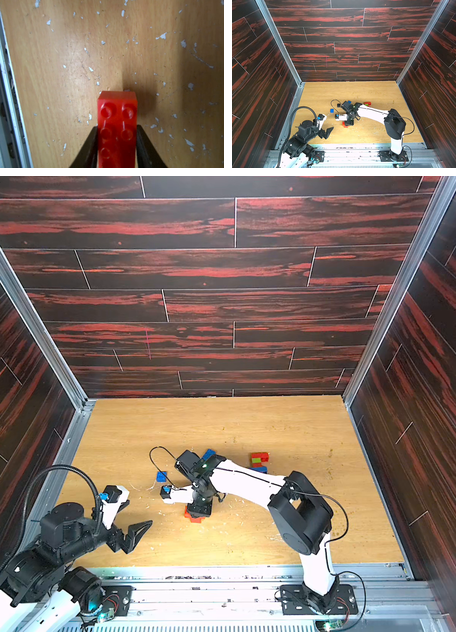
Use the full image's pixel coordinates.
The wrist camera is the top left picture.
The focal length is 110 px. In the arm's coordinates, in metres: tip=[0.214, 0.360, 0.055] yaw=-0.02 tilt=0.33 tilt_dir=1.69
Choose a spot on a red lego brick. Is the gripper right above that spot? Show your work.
Red lego brick: pixel (117, 125)
Spot straight below the gripper: (114, 131)
Offset right in the image ≈ 0.003 m
Offset up in the image ≈ 0.014 m
Image right, in the arm's axes = (cos(yaw), sin(yaw)) = (cos(-0.02), sin(-0.02)) = (1.000, -0.020)
Image up, in the arm's axes = (-sin(yaw), cos(yaw)) = (0.020, 1.000)
Move = offset right * image right + offset up * image up = 0.003 * (1.000, -0.020) + 0.014 * (0.020, 1.000) = (0.003, 0.014) m
Target = tip + move = (0.214, 0.360) + (0.003, 0.014) = (0.217, 0.374) m
Length of the move = sqrt(0.003^2 + 0.014^2) = 0.014 m
Lined up (within 0.02 m)? 0.014 < 0.02, so yes
